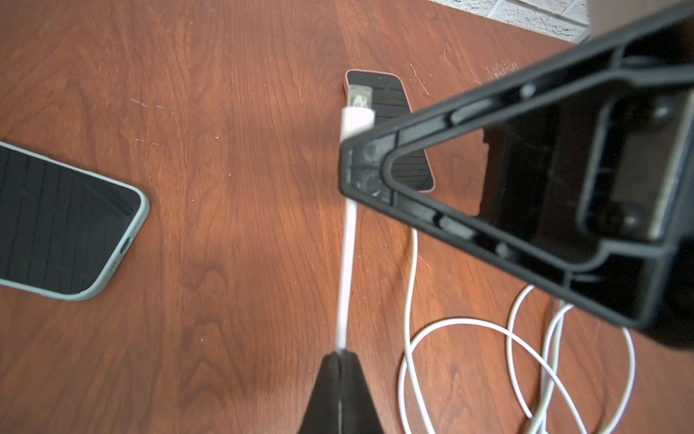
farther from camera: the spot at [68, 297] or the plug at [356, 120]? -> the spot at [68, 297]
How far apart, point to point, are the plug at [356, 120] and the spot at [392, 141]? -> about 12 millimetres
Tell me how far it is between the spot at [145, 407] and the spot at [381, 259]. -> about 179 millimetres
Who's farther from the camera here, the spot at [292, 415] or the spot at [381, 259]? -> the spot at [381, 259]
What depth does the camera see the spot at [145, 407] at? -> about 139 millimetres
If I'm looking through this camera, how far away is the spot at [188, 232]? -> about 177 millimetres
